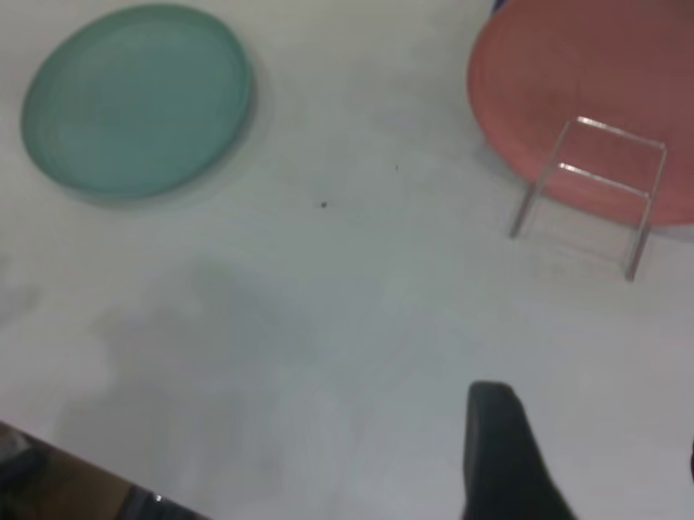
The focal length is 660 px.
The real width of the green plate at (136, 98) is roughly 20 cm.
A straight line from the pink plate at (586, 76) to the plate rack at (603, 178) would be 7 cm long.
